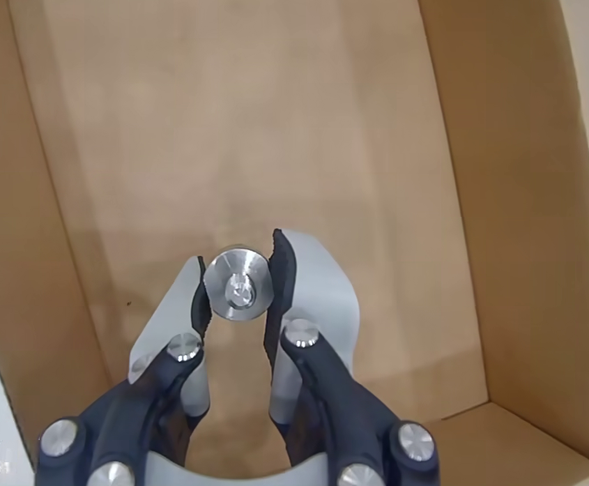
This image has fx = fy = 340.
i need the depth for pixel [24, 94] Pixel [24, 94] sits about 5.4 in away.
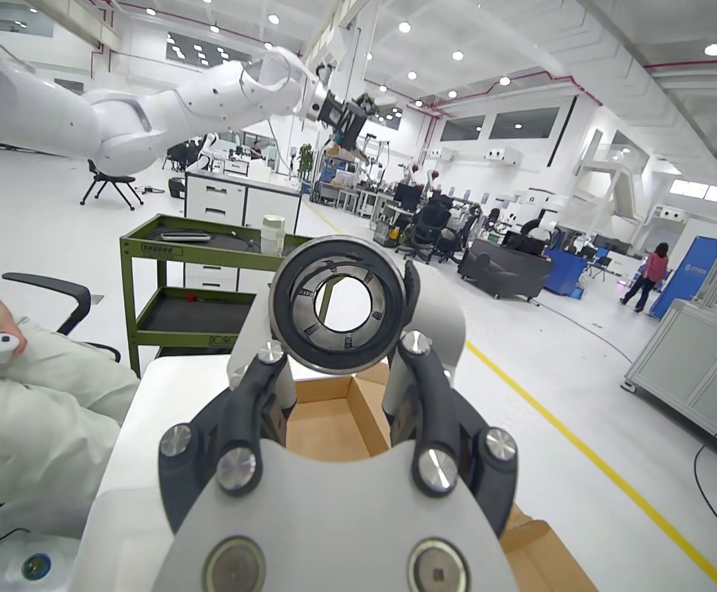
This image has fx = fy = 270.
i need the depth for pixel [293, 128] Pixel [293, 128] sits about 253.6 in away.
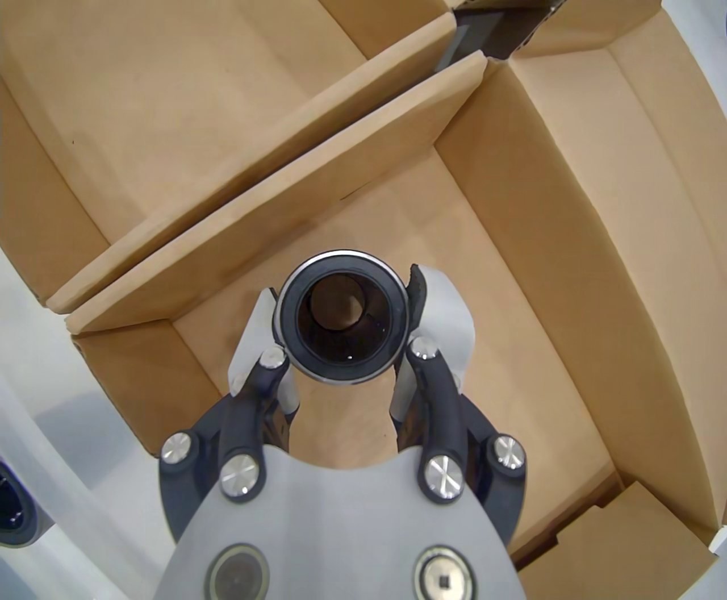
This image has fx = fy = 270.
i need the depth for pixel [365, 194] Pixel [365, 194] sits about 6.9 in away.
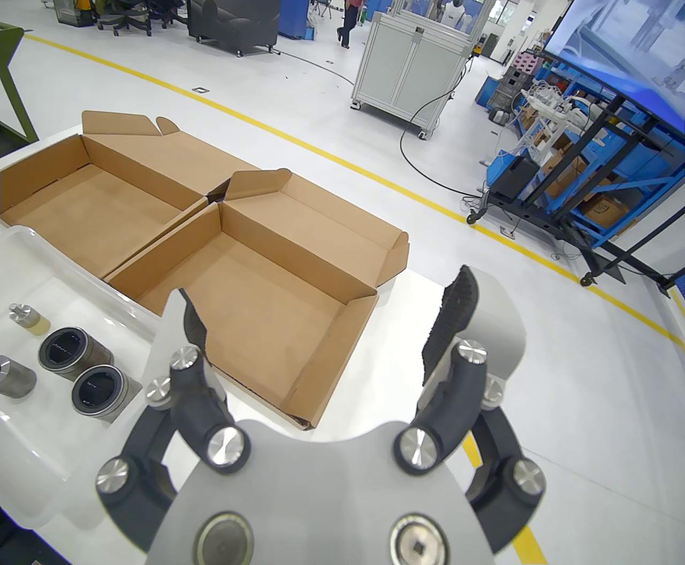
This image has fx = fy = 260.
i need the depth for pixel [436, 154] Pixel [436, 154] sits about 103.9 in away.
